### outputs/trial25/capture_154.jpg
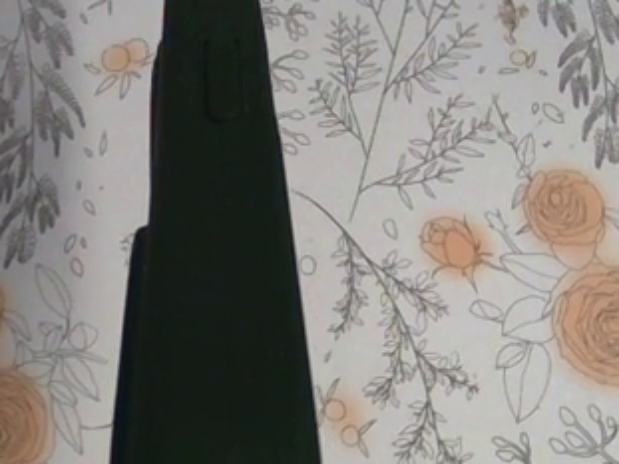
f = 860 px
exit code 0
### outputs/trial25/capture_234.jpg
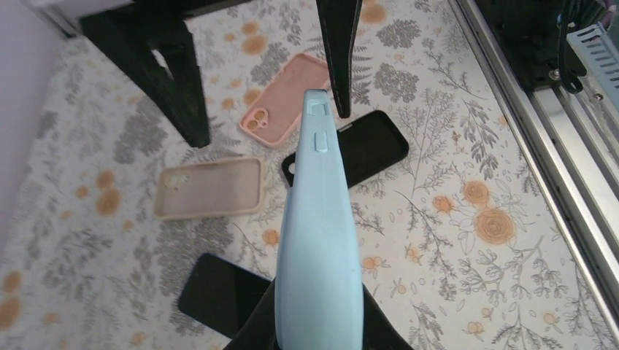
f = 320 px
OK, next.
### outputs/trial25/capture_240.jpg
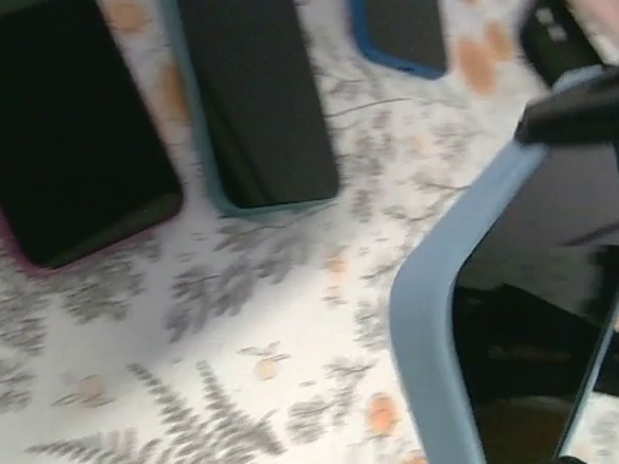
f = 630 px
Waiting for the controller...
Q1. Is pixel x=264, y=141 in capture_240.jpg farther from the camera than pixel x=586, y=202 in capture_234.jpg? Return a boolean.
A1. False

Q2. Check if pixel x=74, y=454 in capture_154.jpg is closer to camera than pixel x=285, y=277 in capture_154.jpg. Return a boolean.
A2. False

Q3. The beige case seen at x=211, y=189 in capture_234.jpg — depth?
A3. 42.3 cm

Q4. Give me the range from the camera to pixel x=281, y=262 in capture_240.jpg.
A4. 26.4 cm

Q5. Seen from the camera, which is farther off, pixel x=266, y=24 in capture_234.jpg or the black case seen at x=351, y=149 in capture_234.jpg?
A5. Pixel x=266, y=24 in capture_234.jpg

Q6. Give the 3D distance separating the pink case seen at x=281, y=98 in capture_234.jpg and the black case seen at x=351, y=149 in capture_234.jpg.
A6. 13.4 cm

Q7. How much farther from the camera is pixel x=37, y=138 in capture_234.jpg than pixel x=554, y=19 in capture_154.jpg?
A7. 20.4 cm

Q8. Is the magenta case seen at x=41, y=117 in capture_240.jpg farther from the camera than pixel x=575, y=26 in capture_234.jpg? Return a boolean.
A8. False

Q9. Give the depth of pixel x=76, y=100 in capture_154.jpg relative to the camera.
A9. 30.1 cm

